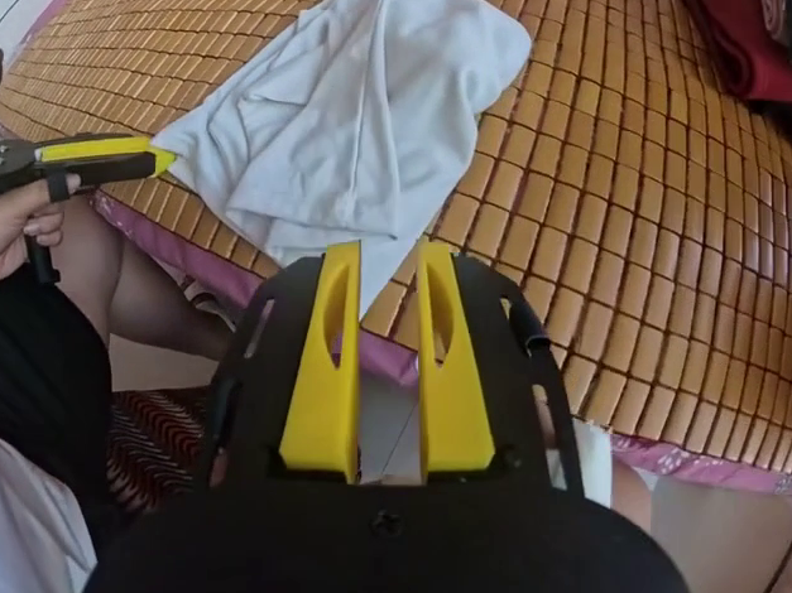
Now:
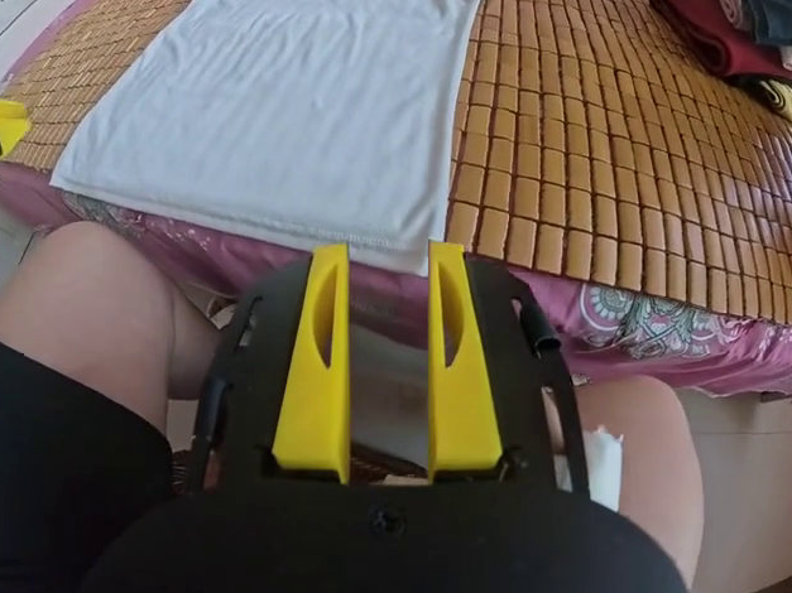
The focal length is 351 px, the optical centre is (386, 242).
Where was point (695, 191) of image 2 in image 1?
[628, 260]
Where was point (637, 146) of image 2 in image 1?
[561, 189]
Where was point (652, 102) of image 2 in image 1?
[616, 127]
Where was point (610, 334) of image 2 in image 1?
hidden
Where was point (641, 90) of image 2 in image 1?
[606, 108]
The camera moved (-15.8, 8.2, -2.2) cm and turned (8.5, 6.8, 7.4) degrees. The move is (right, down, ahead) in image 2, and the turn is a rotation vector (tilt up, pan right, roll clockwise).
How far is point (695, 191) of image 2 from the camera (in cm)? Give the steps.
Same point in image 1: (628, 260)
Lens distortion: too large to triangulate
Depth by eye ≈ 28.3 cm
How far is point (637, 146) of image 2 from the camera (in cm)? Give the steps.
Same point in image 1: (561, 189)
Lens distortion: too large to triangulate
Depth by eye ≈ 30.8 cm
